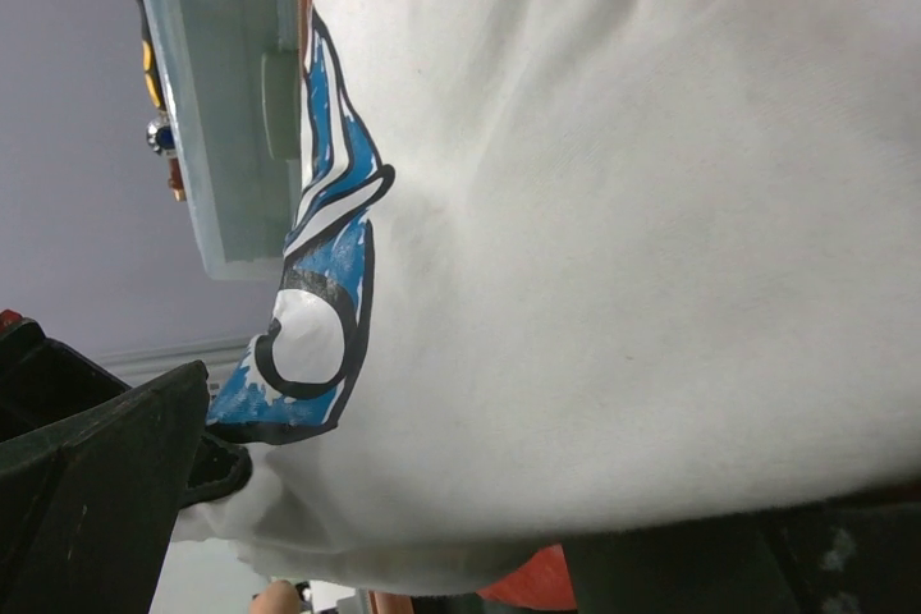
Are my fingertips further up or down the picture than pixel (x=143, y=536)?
up
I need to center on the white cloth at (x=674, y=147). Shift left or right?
right
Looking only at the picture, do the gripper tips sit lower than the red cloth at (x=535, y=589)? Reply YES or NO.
NO
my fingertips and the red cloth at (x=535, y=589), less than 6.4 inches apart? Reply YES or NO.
YES
